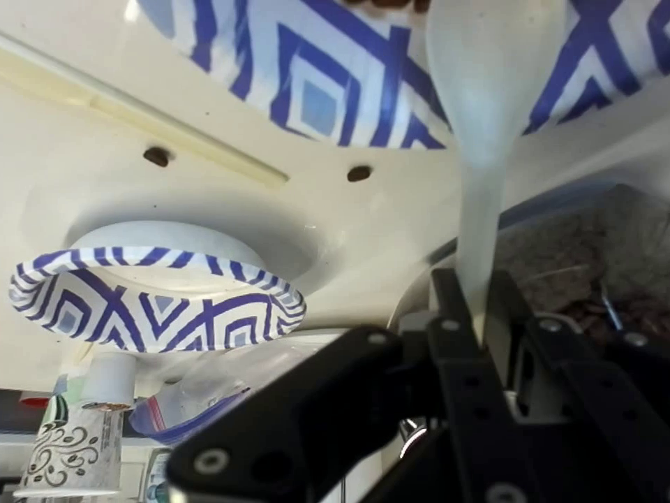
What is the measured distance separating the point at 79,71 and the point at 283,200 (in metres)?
0.102

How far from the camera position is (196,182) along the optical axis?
241 mm

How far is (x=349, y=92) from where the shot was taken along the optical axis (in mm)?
148

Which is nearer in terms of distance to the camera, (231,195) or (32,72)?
(32,72)

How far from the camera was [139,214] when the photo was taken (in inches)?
10.51

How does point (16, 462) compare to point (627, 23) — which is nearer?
point (627, 23)

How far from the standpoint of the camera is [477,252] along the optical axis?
0.153m

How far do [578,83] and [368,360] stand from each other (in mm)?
100

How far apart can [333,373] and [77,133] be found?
0.161 meters

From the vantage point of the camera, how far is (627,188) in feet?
0.766

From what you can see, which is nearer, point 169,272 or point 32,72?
point 32,72

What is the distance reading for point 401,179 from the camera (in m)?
0.239

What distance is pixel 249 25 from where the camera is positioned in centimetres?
13.0

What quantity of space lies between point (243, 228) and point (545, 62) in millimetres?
187

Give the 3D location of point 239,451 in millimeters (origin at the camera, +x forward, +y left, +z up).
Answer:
(87, 16, -33)

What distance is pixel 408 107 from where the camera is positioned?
15.2 centimetres

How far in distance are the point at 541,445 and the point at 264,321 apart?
263 mm

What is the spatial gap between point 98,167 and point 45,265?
49 mm

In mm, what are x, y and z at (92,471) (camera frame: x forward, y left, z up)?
(485, 220, -201)

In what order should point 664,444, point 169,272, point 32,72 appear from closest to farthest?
1. point 664,444
2. point 32,72
3. point 169,272

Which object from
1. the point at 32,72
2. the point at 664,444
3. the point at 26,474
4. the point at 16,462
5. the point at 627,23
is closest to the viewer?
the point at 664,444

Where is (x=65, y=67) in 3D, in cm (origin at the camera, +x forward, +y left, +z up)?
(17.9, 8.9, 6.1)

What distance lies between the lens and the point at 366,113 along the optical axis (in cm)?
15.0
